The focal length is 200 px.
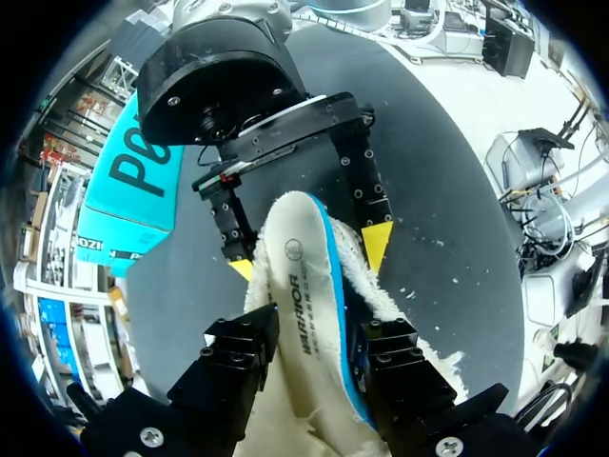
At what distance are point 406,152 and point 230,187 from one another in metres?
0.149

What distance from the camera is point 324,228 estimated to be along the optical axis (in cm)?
10.3

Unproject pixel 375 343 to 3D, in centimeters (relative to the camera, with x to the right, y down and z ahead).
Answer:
(2.6, 4.3, 6.8)

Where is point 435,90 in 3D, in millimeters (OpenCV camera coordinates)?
(140, -161, 150)

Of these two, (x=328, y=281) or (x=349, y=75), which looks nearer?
(x=328, y=281)

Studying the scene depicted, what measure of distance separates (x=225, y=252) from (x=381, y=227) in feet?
0.364

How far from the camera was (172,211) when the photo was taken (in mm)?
258

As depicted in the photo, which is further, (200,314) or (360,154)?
(200,314)

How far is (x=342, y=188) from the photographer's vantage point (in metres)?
0.168

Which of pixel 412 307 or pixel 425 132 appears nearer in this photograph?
pixel 412 307

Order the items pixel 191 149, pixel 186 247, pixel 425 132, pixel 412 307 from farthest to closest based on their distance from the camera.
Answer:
pixel 191 149, pixel 186 247, pixel 425 132, pixel 412 307

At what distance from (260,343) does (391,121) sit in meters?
0.205

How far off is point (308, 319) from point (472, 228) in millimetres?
139

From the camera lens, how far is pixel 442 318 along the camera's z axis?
4.59 inches

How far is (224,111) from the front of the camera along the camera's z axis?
74 mm

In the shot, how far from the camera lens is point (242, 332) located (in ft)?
0.245

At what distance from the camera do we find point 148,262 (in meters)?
0.278

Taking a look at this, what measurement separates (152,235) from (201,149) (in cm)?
15.6

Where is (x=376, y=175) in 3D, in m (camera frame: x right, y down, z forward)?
(0.037, -0.033, 0.105)

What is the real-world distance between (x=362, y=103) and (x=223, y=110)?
16.6 cm

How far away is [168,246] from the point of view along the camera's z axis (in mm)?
254

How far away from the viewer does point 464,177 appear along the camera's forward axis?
129mm

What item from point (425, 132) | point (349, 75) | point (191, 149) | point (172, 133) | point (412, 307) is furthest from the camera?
point (191, 149)
